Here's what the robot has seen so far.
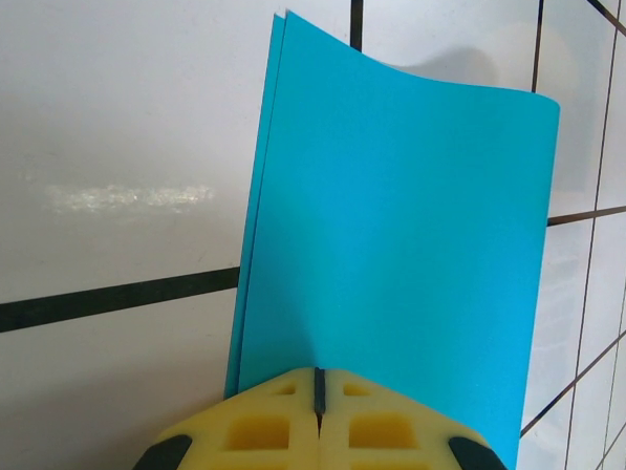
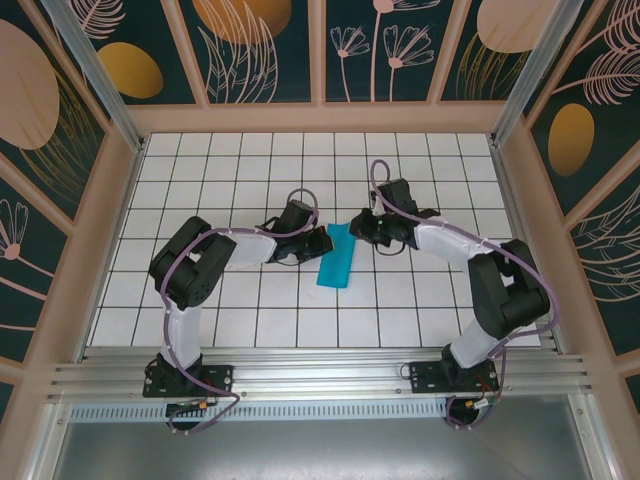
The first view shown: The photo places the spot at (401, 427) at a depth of 7 cm.
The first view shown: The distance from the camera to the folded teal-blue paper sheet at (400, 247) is 11 cm.
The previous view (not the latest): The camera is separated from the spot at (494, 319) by 12 cm.
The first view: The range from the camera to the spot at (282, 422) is 7 cm.
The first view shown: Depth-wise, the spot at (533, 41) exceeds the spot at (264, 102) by 7 cm.
